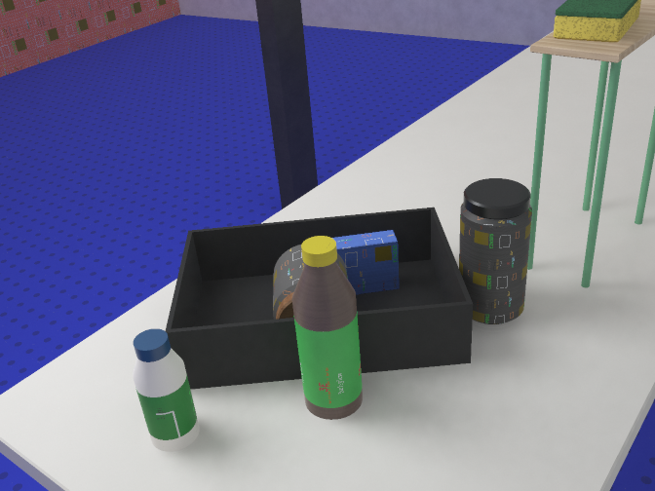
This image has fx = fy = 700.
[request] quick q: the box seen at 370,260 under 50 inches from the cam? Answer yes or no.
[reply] Yes
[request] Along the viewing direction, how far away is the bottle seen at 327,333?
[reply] Approximately 24.0 inches
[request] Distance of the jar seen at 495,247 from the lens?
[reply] Approximately 27.9 inches
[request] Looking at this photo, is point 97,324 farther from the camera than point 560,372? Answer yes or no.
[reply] Yes
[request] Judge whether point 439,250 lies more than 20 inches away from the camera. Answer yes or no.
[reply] Yes
